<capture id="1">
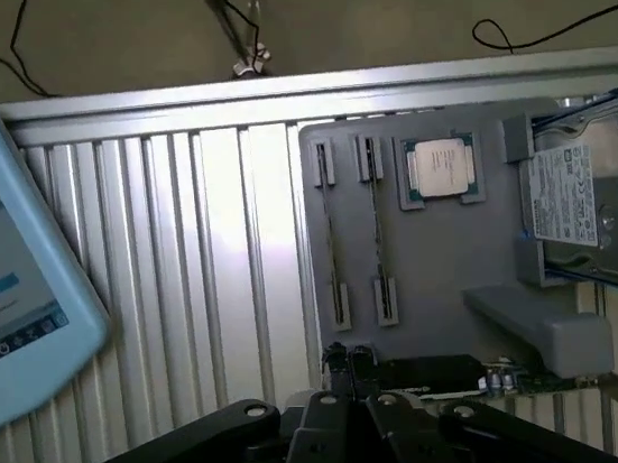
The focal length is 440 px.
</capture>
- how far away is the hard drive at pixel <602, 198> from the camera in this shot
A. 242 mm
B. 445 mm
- A. 242 mm
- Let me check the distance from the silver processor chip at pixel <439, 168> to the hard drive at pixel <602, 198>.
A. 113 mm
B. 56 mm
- A. 113 mm
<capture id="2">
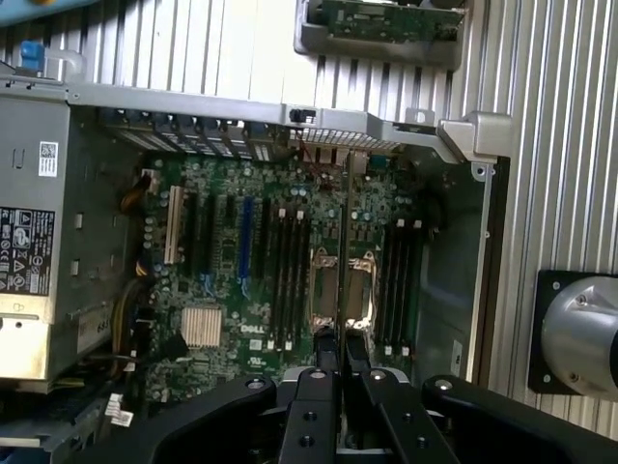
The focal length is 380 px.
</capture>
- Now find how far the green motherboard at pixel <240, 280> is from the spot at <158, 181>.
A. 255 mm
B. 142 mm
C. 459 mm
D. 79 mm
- B. 142 mm
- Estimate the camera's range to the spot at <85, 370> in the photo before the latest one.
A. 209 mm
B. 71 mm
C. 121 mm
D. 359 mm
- D. 359 mm
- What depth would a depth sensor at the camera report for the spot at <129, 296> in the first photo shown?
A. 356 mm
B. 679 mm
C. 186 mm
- A. 356 mm
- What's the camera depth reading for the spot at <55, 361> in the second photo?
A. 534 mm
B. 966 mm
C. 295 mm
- C. 295 mm
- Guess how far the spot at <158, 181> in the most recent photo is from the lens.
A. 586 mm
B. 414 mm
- B. 414 mm
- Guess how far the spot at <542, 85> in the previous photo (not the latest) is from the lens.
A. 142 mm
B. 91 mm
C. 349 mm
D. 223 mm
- C. 349 mm
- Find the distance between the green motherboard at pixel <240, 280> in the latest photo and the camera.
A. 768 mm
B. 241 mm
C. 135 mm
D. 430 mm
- D. 430 mm
